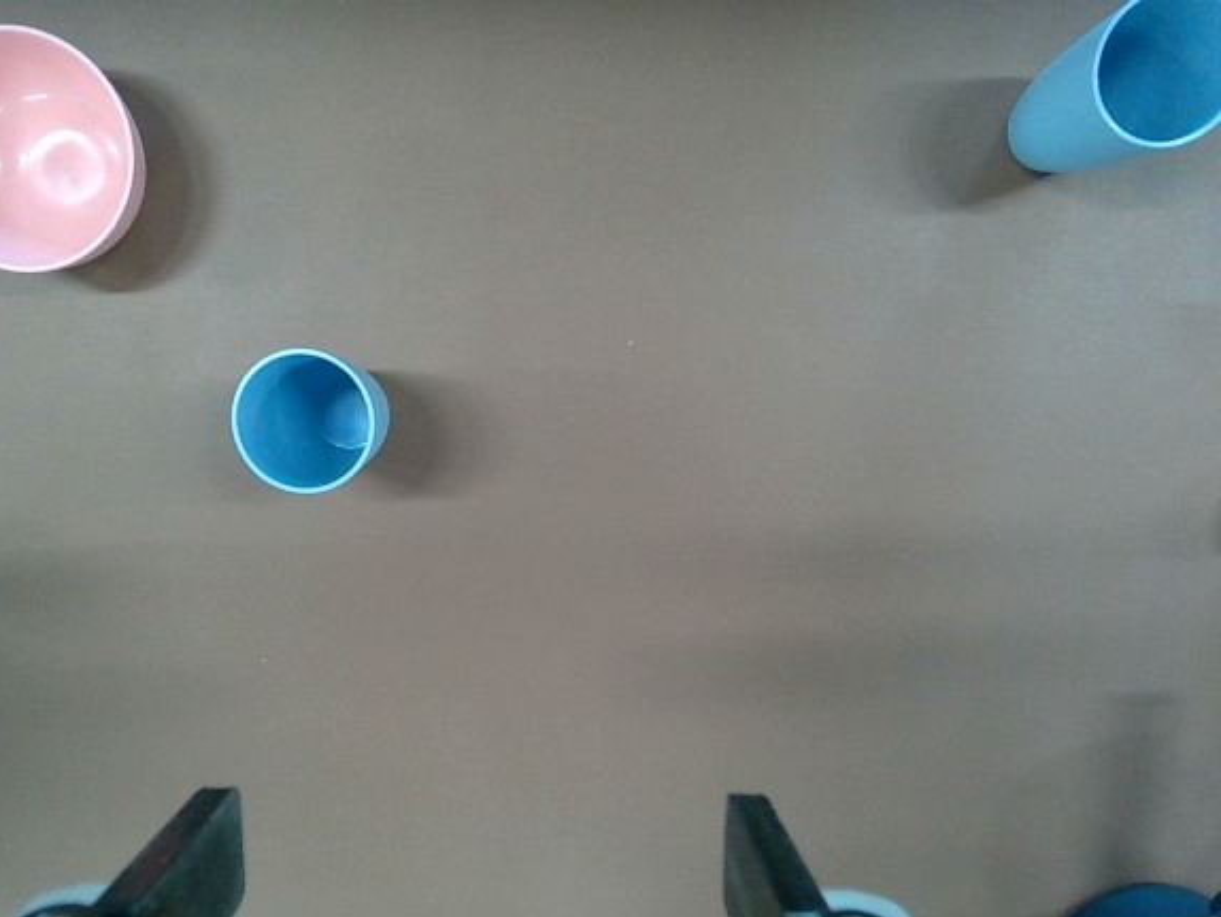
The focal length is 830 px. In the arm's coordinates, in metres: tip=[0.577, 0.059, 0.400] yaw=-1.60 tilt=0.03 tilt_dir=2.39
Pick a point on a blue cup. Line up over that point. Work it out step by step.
Blue cup: at (311, 413)
Spot straight below the gripper: (534, 521)
Gap right in the image ~ -0.145 m
Gap up in the image ~ 0.075 m
Image right, in the arm's axes = (cos(yaw), sin(yaw)) = (cos(-1.60), sin(-1.60)) = (-0.029, -1.000)
Image up, in the arm's axes = (-sin(yaw), cos(yaw)) = (1.000, -0.029)
Move = gap right * image right + gap up * image up = -0.145 * (-0.029, -1.000) + 0.075 * (1.000, -0.029) = (0.079, 0.143) m
Goal = tip + move = (0.577, 0.059) + (0.079, 0.143) = (0.656, 0.202) m
Distance to move = sqrt(0.079**2 + 0.143**2) = 0.163 m
Already lined up (within 0.02 m)? 0.163 >= 0.02, so no
